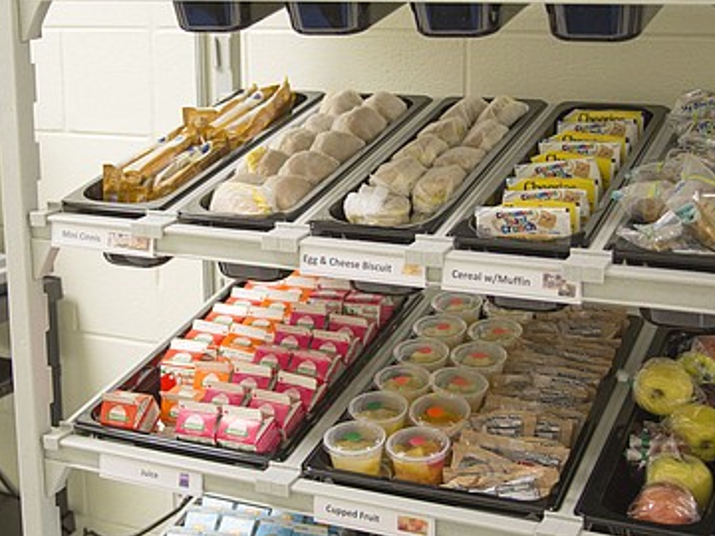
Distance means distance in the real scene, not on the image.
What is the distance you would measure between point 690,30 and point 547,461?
2.93 ft

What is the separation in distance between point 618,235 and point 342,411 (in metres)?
0.54

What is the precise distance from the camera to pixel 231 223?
5.55ft

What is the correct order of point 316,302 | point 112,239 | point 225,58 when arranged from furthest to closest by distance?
point 225,58
point 316,302
point 112,239

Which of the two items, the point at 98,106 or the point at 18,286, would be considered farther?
the point at 98,106

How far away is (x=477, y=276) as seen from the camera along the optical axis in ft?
5.05

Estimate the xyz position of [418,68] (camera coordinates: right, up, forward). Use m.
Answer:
(0.12, 0.39, 2.39)

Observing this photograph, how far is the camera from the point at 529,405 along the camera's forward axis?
5.93 ft

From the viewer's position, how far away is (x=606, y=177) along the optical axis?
1.74m

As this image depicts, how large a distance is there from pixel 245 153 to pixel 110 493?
134 centimetres

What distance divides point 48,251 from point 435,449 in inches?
25.2

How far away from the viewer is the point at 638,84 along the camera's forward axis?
222cm

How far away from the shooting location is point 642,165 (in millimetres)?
1749

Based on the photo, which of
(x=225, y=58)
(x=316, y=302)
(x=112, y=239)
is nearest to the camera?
(x=112, y=239)

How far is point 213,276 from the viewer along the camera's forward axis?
257 cm

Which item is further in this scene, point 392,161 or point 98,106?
point 98,106

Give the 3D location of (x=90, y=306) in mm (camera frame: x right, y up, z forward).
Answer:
(-630, -92, 2888)

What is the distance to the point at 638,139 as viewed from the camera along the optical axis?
74.8 inches

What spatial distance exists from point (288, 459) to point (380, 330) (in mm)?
393

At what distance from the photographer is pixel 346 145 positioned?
6.24ft

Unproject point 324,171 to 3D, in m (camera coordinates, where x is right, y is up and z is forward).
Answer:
(-0.05, 0.14, 1.82)

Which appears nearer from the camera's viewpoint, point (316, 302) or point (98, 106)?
point (316, 302)

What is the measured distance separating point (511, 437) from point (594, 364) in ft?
0.91
